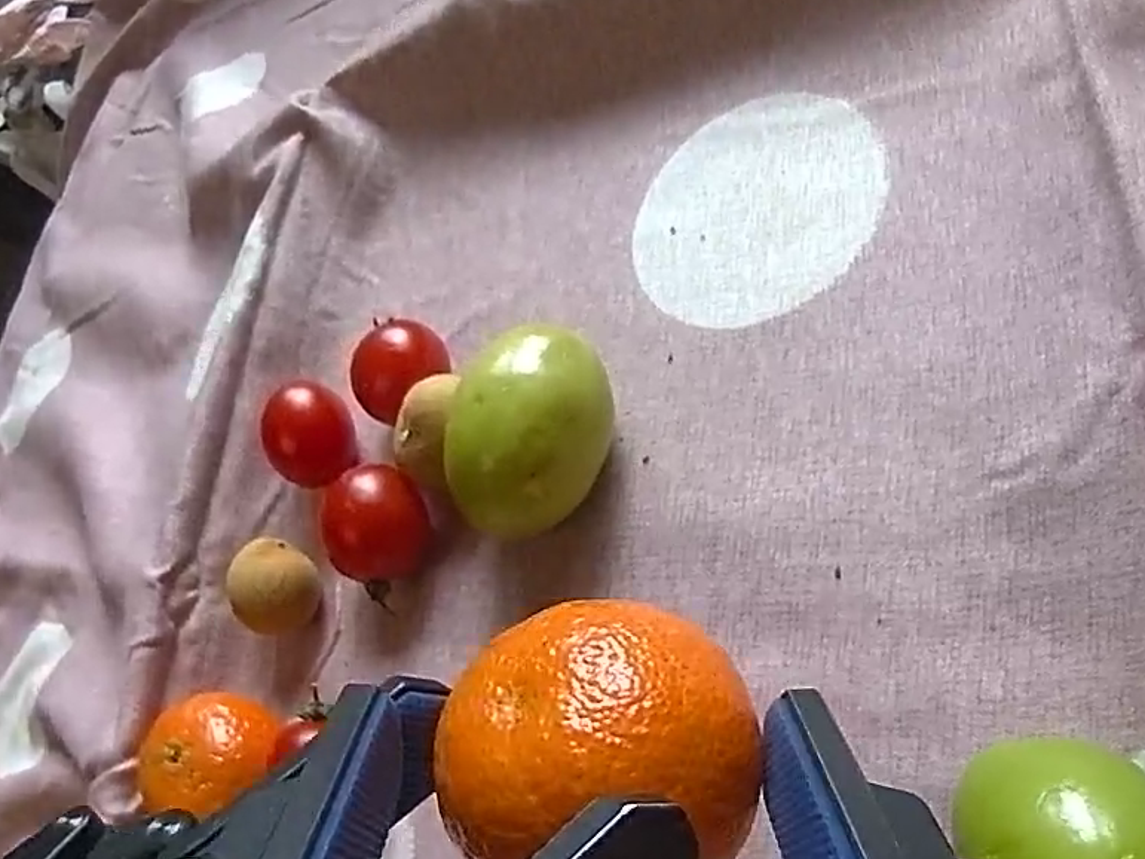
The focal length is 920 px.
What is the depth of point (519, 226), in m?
0.254
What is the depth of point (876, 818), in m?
0.088
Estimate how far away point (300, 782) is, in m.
0.094
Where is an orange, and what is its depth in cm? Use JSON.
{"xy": [588, 700], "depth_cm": 10.9}
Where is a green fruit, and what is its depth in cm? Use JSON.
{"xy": [530, 425], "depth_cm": 18.4}
